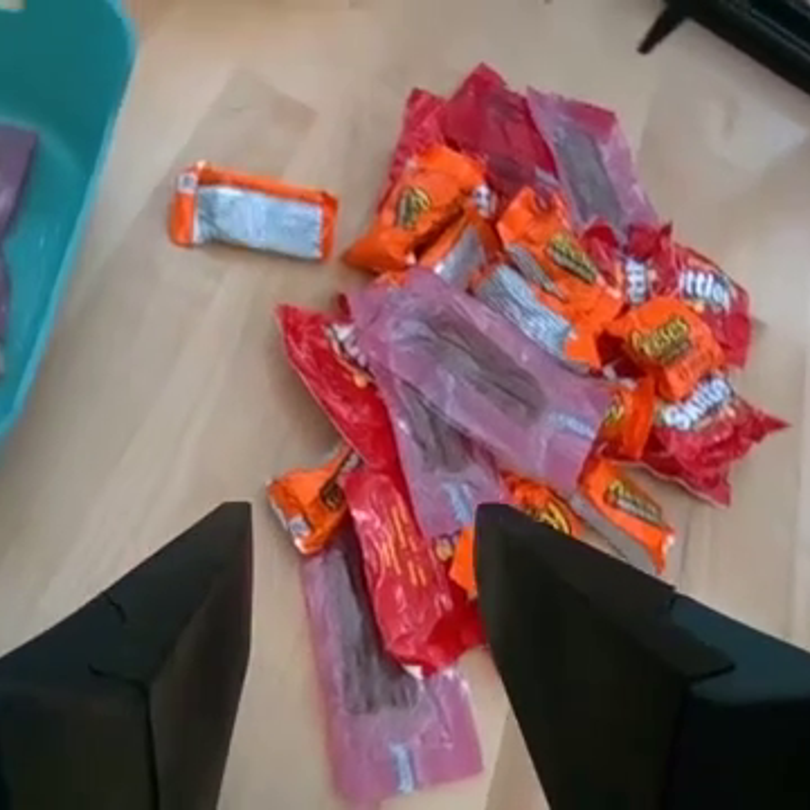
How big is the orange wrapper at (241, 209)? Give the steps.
Real span ≈ 7.4 cm
Edges: (174, 202), (333, 219)
Span in pixels = √((333 − 174)² + (219 − 202)²) = 160 px
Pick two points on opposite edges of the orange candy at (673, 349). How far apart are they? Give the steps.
Real span ≈ 4.6 cm
Edges: (639, 308), (699, 379)
Span in pixels = √((699 − 639)² + (379 − 308)²) = 93 px
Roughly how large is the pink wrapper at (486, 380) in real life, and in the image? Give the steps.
Real span ≈ 12.4 cm
Edges: (354, 293), (589, 448)
Span in pixels = √((589 − 354)² + (448 − 293)²) = 282 px
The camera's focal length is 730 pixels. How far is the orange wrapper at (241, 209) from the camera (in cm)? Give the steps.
Depth = focal length × real span ÷ span in pixels = 730 × 7.4 ÷ 160 = 33.8 cm
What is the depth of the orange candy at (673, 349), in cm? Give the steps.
Depth = focal length × real span ÷ span in pixels = 730 × 4.6 ÷ 93 = 36.1 cm
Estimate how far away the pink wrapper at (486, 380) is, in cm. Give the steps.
Depth = focal length × real span ÷ span in pixels = 730 × 12.4 ÷ 282 = 32.1 cm
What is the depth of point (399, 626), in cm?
27.6
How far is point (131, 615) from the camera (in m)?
0.068
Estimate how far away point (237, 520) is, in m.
0.099
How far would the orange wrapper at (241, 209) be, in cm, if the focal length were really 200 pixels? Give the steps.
Depth = focal length × real span ÷ span in pixels = 200 × 7.4 ÷ 160 = 9.2 cm
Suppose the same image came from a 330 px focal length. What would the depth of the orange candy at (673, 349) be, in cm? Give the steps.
Depth = focal length × real span ÷ span in pixels = 330 × 4.6 ÷ 93 = 16.3 cm
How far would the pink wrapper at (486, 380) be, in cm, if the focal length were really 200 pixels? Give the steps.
Depth = focal length × real span ÷ span in pixels = 200 × 12.4 ÷ 282 = 8.8 cm
